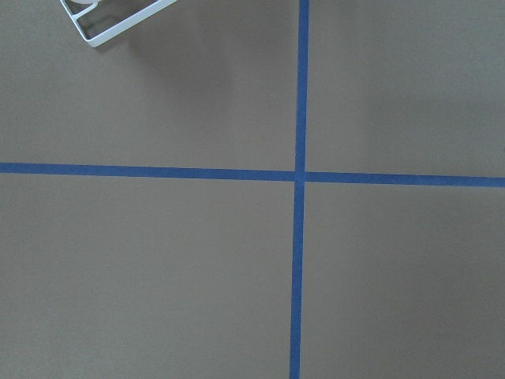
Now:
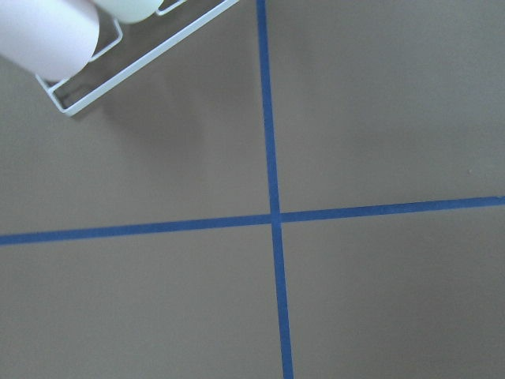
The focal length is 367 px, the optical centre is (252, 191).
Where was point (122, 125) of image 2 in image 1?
[148, 62]
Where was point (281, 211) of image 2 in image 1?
[306, 169]
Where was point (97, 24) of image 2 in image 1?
out of view
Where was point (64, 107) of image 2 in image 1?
[87, 37]
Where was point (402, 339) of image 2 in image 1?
[414, 311]
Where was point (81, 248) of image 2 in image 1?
[96, 187]
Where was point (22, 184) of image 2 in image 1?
[39, 114]
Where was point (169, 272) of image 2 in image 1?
[184, 221]
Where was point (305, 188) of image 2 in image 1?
[333, 148]
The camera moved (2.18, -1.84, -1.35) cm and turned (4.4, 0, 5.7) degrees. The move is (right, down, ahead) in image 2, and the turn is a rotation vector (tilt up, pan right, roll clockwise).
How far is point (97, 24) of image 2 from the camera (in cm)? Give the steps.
Match in image 1: out of view, so can't triangulate
Depth ≈ 29.2 cm
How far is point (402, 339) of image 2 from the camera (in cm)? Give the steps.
Match in image 1: (414, 311)
Lens distortion: small
With the camera's turn undone = (414, 311) rotated by (-4.4, 0, -5.7) degrees = (431, 326)
Parallax in x = 431 − 402 = 29 px
Pixels from centre = 431 − 252 = 179 px
Depth = (focal length × move right − pixels from centre × move ahead) ÷ parallax = (367 × 2.18 − 179 × (-1.35)) ÷ 29 = (800.06 − (-241.65)) ÷ 29 = 1041.71 ÷ 29 = 35.9 cm
